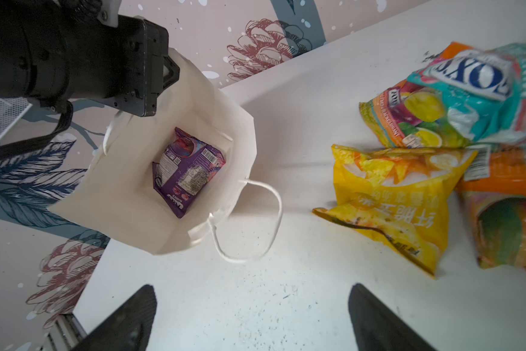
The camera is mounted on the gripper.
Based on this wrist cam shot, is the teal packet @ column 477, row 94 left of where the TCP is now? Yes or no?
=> No
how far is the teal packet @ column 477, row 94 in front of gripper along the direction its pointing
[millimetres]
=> 132
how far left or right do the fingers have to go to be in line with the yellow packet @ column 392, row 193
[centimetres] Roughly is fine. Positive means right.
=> 15
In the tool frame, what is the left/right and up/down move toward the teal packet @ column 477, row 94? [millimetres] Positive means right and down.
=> 206, -68
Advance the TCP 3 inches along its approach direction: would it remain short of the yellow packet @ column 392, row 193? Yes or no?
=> Yes
